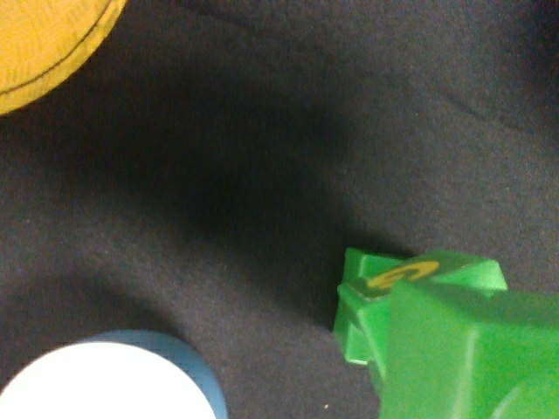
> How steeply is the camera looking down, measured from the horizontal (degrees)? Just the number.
89
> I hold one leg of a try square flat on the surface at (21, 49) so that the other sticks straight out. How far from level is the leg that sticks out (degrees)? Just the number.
13
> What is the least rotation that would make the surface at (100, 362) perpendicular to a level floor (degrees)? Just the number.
84
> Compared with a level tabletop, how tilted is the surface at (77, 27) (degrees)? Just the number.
87
